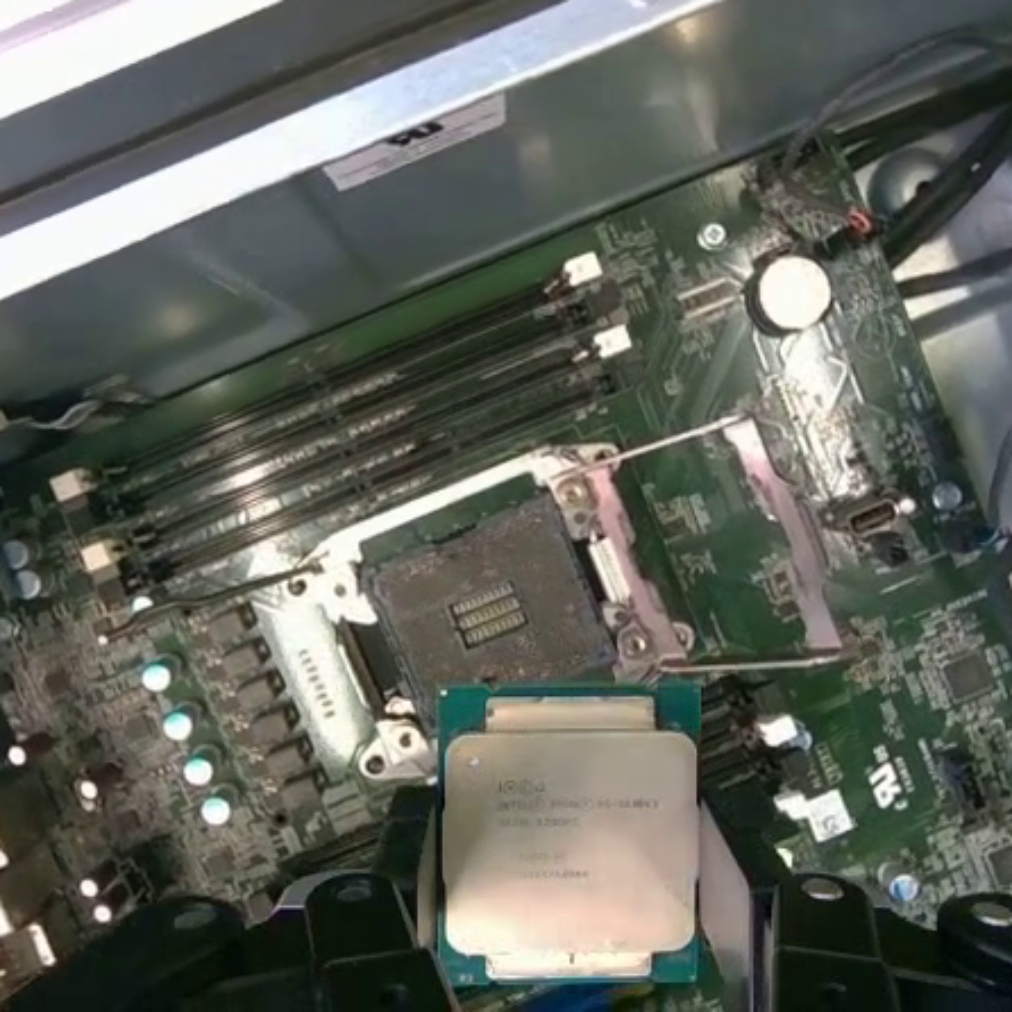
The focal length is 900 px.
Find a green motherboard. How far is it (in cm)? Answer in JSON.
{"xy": [954, 672], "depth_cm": 26.2}
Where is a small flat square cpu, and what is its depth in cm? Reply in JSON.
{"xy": [566, 827], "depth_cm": 15.1}
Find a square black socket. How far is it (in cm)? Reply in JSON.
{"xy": [475, 602], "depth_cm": 25.5}
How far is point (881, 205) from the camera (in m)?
0.271
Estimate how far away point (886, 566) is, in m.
0.258
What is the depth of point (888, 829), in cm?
26.4
